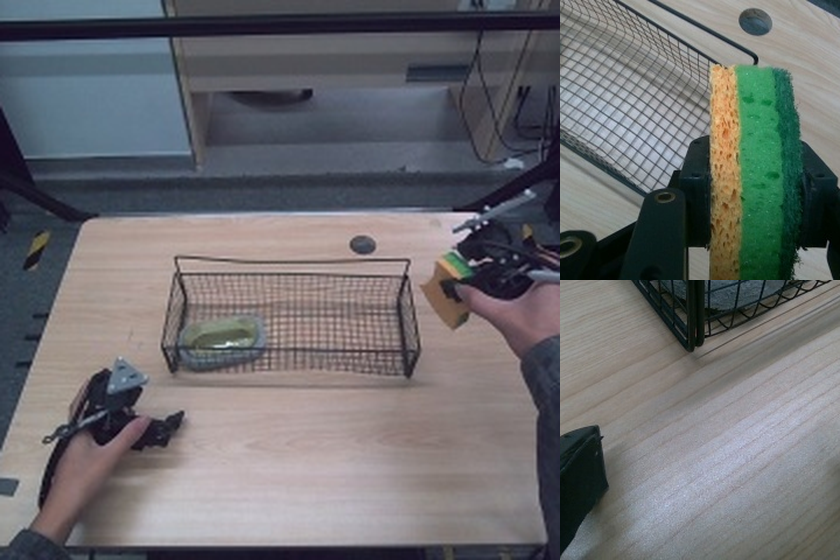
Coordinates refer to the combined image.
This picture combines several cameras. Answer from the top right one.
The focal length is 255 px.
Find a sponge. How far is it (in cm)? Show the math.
Position in the image: (757, 162)
Edges: (712, 172), (800, 172)
Size in pixels = 800 − 712 = 88 px
Real size ≈ 2.7 cm
Distance = focal length × real size / size in pixels = 255 × 2.7 / 88 = 7.8 cm
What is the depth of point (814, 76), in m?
0.351
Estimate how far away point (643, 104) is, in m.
0.308
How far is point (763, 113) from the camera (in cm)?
8.0
